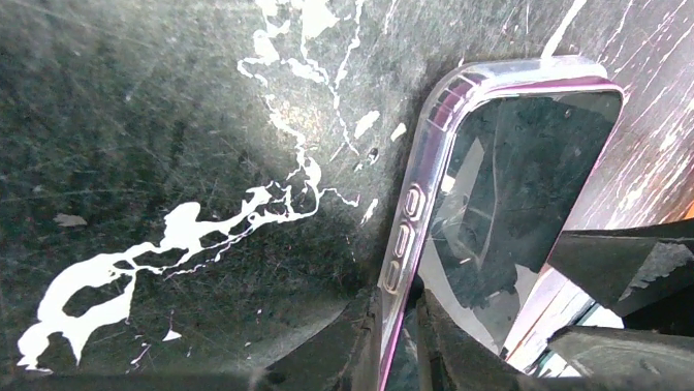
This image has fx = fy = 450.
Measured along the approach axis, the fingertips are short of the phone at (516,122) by 1.7 cm.
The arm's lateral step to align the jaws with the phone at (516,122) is 3.2 cm to the right.
